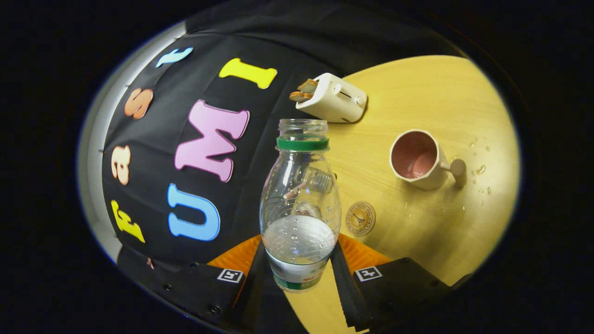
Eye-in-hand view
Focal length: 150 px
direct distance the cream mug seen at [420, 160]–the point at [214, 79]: 905 mm
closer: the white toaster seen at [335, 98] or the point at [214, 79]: the white toaster seen at [335, 98]
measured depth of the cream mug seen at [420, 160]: 223 mm
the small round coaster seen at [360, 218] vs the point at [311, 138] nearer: the point at [311, 138]
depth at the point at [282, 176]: 89 mm
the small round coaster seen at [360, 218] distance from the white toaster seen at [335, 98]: 380 mm
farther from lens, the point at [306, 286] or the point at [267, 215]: the point at [306, 286]
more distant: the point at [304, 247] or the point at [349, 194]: the point at [349, 194]
